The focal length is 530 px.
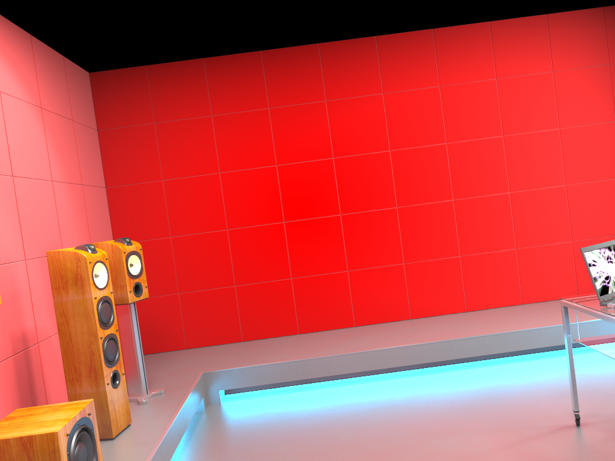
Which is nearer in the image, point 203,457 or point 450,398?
point 203,457

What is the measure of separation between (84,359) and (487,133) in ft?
12.0

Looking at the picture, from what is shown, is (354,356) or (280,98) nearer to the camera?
(354,356)

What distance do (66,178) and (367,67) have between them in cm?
261

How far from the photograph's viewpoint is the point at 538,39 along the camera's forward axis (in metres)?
4.64

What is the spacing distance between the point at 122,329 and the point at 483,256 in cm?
304

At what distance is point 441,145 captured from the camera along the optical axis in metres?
4.66

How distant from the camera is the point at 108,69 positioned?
461 cm

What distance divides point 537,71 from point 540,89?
16 centimetres

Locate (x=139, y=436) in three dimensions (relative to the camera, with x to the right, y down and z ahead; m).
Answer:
(-0.89, 1.10, 2.83)

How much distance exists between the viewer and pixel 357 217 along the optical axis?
4673 mm

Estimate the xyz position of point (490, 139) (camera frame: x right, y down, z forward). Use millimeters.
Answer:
(1606, -797, 4663)

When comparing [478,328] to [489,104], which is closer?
[478,328]

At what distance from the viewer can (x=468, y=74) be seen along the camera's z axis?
4.64 m

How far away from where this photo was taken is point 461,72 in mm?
4638

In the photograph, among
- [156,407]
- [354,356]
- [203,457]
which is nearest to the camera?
[203,457]

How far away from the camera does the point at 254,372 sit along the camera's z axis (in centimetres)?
390

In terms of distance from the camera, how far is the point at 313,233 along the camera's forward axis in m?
4.67

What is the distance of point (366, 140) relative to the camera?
4648mm

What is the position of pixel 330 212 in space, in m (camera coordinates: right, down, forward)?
(0.20, -0.16, 4.67)

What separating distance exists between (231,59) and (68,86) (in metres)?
1.34

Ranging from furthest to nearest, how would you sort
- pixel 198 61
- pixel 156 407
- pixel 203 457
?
1. pixel 198 61
2. pixel 156 407
3. pixel 203 457

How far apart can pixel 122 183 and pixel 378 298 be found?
245cm
